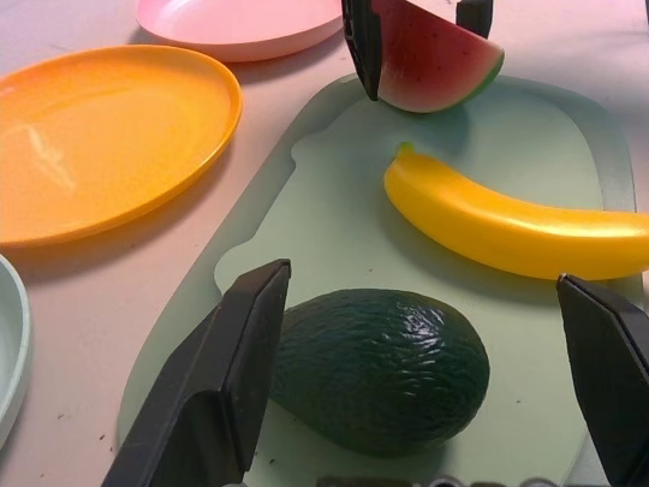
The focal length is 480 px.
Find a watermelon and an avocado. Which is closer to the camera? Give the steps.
Watermelon: pixel (439, 64), depth ≈ 29.1 cm
Avocado: pixel (382, 368), depth ≈ 14.2 cm
Comparison: 14.2 < 29.1
Answer: avocado
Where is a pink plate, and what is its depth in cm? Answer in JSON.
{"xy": [233, 16], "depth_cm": 41.7}
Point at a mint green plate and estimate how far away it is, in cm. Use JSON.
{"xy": [535, 142], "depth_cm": 30.1}
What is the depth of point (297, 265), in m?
0.247
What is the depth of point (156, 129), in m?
0.322
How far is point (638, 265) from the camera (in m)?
0.216
